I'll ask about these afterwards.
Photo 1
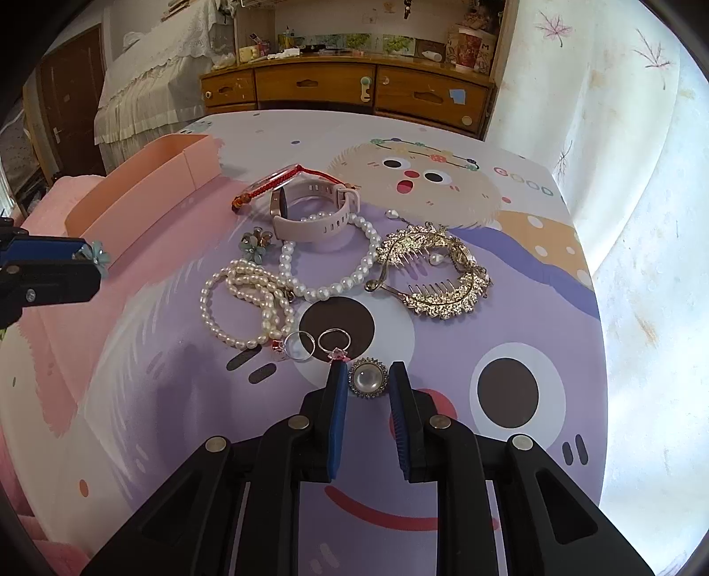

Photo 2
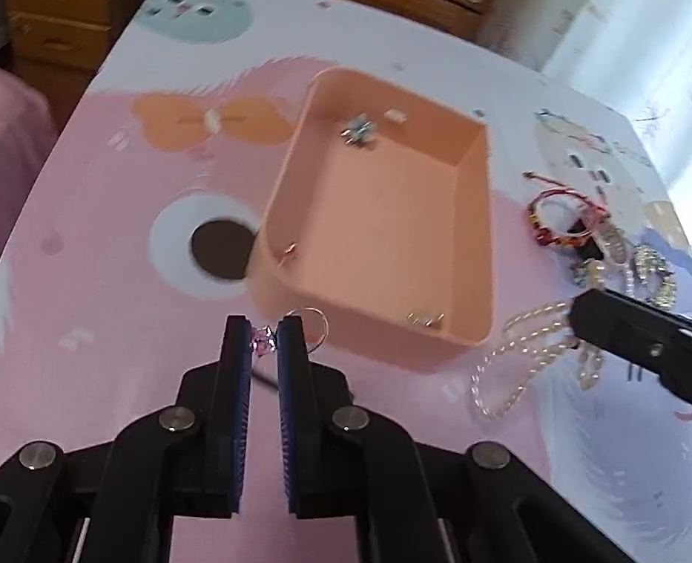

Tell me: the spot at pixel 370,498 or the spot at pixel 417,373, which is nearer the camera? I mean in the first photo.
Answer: the spot at pixel 370,498
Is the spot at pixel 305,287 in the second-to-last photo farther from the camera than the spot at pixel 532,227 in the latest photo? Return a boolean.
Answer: false
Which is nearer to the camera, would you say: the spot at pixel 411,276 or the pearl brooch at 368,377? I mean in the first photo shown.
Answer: the pearl brooch at 368,377
